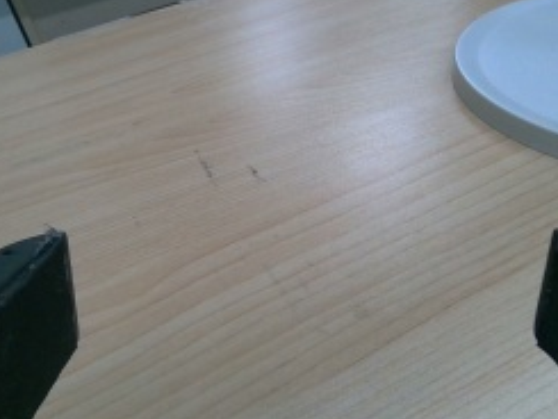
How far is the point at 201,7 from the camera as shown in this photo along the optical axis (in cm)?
45.8

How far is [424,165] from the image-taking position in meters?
0.242

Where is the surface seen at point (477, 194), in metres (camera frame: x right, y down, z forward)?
(0.086, -0.006, 0.222)

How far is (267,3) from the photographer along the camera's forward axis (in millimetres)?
446

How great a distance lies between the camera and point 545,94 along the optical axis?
10.04 inches

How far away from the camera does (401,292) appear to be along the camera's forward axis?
0.185 m

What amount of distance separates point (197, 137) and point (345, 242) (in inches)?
4.78

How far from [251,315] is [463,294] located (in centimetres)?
7.8

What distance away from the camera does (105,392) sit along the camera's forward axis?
16.6 cm

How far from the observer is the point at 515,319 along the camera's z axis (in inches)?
6.76

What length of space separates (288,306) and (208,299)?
3.2 centimetres

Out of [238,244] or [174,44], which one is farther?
[174,44]

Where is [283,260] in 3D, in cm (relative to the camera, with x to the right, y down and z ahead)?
(0.2, 2.1, 20.5)

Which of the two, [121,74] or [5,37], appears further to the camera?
[5,37]

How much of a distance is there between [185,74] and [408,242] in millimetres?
221

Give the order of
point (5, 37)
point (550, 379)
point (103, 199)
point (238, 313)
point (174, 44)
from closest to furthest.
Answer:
point (550, 379)
point (238, 313)
point (103, 199)
point (174, 44)
point (5, 37)

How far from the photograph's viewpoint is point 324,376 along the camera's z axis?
16.3cm

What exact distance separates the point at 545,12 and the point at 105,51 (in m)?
0.324

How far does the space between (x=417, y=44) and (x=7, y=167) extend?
0.276 meters

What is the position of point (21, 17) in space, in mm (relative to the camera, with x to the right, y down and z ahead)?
(-647, -484, 1211)

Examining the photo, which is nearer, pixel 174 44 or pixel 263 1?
pixel 174 44

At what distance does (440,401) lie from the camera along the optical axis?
0.153 m

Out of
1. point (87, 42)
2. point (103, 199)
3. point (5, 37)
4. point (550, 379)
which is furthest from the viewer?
point (5, 37)
